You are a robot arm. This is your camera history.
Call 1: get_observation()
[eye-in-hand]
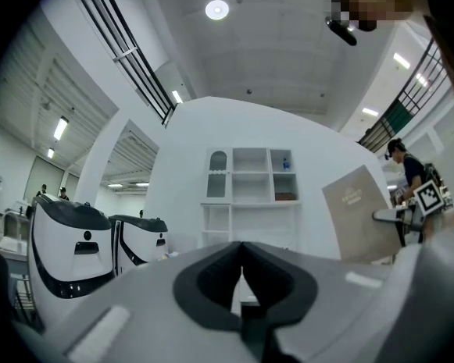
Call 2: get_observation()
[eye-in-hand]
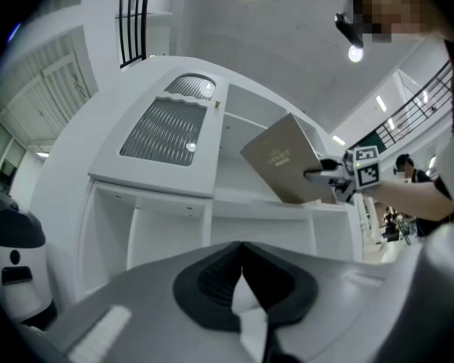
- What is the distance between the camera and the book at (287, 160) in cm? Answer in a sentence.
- The book at (287, 160) has a depth from the camera of 28 cm.
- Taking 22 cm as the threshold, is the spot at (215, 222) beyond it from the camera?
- Yes
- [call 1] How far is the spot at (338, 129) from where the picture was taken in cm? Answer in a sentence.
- Along the camera's viewing axis, the spot at (338, 129) is 433 cm out.
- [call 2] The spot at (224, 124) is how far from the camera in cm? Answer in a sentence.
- The distance between the camera and the spot at (224, 124) comes out to 46 cm.
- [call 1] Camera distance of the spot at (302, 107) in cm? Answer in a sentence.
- In camera coordinates, the spot at (302, 107) has a depth of 492 cm.
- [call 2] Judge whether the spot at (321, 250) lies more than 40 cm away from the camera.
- Yes
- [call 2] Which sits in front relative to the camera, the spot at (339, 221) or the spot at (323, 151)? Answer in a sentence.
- In the depth comparison of the spot at (339, 221) and the spot at (323, 151), the closer one is the spot at (339, 221).
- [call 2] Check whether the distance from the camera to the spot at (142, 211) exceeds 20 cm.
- Yes
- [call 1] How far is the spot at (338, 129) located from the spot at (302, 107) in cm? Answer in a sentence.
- The vector from the spot at (338, 129) to the spot at (302, 107) has a length of 221 cm.
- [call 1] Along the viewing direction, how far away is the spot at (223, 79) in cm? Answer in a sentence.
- The spot at (223, 79) lies at roughly 416 cm from the camera.
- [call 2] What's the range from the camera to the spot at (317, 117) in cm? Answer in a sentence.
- The distance between the camera and the spot at (317, 117) comes out to 388 cm.
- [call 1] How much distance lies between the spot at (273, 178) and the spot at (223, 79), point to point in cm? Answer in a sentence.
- The distance of the spot at (273, 178) from the spot at (223, 79) is about 520 cm.
